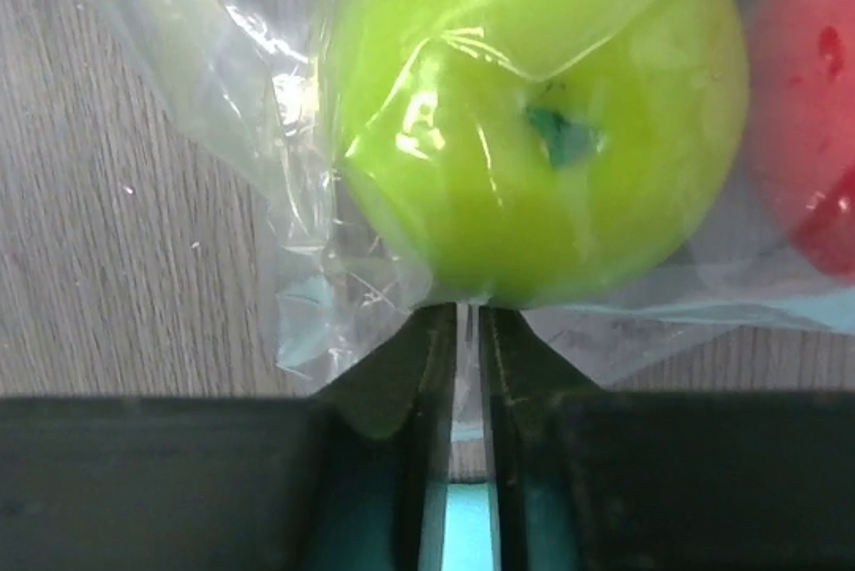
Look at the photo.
The distance separating the green apple near [539, 89] from the fingertips is 6.5 centimetres.
